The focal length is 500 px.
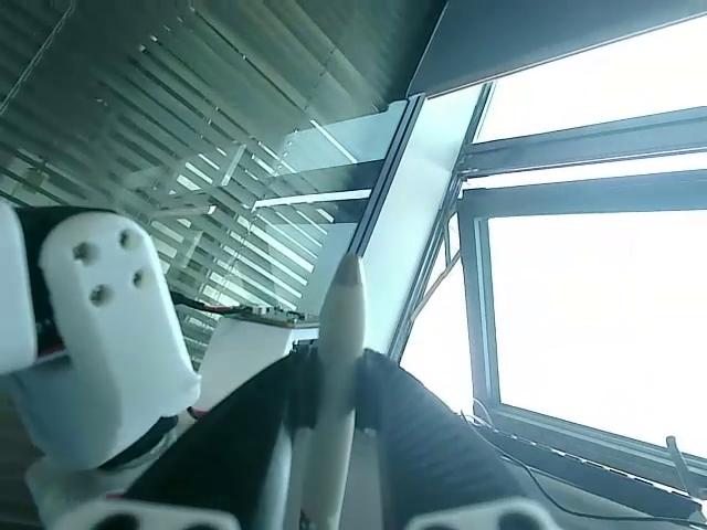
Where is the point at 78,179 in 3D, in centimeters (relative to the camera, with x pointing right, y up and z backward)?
(-34.8, 10.3, -60.5)

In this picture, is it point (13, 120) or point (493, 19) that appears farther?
point (493, 19)

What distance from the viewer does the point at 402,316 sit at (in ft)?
2.816

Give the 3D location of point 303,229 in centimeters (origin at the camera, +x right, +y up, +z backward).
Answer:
(-10.3, 5.8, -80.1)

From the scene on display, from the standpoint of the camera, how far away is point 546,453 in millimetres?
471

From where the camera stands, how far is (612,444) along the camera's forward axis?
74.1cm

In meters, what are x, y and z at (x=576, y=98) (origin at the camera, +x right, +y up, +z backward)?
(0.319, 0.254, -0.765)

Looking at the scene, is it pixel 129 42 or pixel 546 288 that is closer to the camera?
pixel 129 42

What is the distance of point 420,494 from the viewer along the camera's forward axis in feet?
0.275

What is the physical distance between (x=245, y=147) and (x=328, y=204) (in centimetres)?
16.3

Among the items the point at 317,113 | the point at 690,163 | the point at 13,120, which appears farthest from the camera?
the point at 317,113

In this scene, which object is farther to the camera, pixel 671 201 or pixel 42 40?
pixel 671 201

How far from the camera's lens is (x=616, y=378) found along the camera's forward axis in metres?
0.743

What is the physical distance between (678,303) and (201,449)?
74.9 centimetres

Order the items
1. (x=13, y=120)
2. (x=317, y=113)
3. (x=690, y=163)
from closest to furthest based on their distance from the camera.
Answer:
(x=13, y=120) < (x=690, y=163) < (x=317, y=113)

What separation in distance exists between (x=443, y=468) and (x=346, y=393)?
1.66 inches

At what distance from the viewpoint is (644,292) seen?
71.6 cm

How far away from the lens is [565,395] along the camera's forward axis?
0.797 m

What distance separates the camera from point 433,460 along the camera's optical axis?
3.58 inches

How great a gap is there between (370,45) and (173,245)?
18.13 inches

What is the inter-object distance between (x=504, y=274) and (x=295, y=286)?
0.365 meters

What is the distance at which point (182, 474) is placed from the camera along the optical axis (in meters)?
0.083

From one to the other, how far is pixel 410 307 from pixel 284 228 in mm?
256
